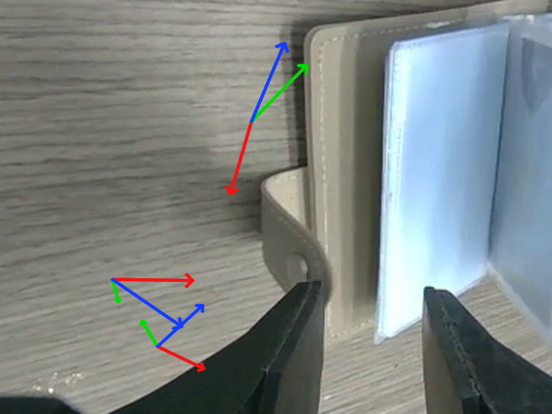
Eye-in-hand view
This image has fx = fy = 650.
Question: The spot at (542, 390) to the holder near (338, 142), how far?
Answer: Approximately 0.121 metres.

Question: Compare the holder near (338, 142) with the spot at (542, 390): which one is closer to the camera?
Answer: The spot at (542, 390).

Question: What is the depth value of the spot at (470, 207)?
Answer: Approximately 0.216 metres.

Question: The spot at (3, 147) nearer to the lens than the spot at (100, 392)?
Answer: Yep.

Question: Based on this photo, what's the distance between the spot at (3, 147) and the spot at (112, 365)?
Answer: Approximately 0.067 metres.

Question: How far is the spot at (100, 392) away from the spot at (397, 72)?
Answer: Approximately 0.122 metres.

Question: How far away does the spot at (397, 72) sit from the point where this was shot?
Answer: Approximately 0.183 metres.

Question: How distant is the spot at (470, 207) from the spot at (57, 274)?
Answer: Approximately 0.130 metres.

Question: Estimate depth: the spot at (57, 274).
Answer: Approximately 0.170 metres.

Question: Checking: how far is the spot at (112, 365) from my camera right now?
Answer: Approximately 0.187 metres.

